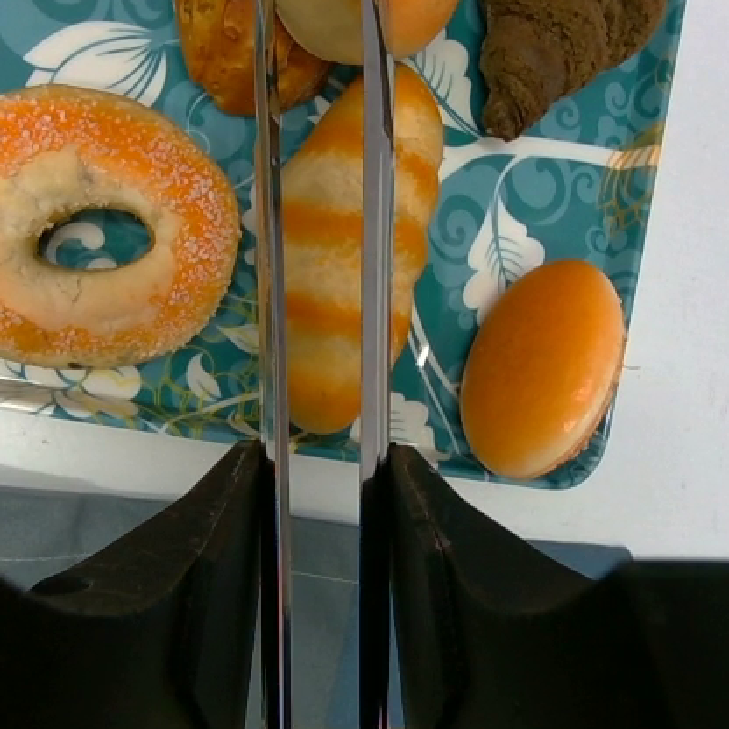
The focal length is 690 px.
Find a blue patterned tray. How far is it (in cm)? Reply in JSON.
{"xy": [102, 48], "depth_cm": 22.6}
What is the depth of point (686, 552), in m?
0.325
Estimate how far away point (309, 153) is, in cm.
22.8
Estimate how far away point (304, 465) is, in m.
0.259
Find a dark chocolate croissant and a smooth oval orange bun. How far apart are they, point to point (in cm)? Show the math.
Dark chocolate croissant: pixel (566, 21), depth ≈ 24.2 cm
Smooth oval orange bun: pixel (544, 363), depth ≈ 24.3 cm
Gap across the image ≈ 12.1 cm
Depth gap = 24.3 − 24.2 = 0.1 cm
Distance = √(gap across the image² + depth gap²) = √(12.1² + 0.1²) = 12.1 cm
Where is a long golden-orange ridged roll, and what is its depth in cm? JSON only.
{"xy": [326, 276], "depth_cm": 22.1}
